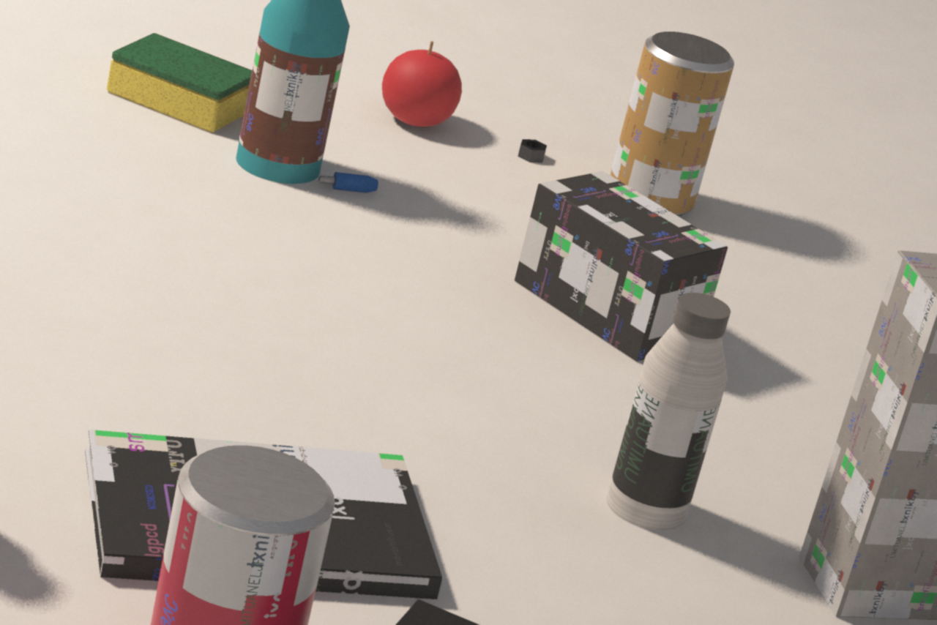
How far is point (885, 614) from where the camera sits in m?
1.400

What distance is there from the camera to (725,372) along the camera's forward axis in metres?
1.409

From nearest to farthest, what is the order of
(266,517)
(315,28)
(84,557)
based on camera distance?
(266,517) → (84,557) → (315,28)

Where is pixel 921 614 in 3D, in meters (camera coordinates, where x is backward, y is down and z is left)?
(-1.407, 0.169, -0.253)

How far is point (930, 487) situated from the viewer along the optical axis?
1363 mm

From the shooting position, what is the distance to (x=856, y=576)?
54.39 inches

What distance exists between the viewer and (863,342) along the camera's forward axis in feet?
5.636

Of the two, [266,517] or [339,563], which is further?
[339,563]

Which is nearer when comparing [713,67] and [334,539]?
[334,539]

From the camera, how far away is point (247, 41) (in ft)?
6.452

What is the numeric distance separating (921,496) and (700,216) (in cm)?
52.0

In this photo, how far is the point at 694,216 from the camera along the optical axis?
1.847 m

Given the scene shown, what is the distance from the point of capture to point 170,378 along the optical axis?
57.86 inches

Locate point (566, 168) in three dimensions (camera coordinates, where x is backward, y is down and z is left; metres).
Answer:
(-1.876, -0.107, -0.073)

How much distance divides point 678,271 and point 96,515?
0.450 meters

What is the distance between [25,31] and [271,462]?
78.6 centimetres

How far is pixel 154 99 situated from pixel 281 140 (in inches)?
4.96
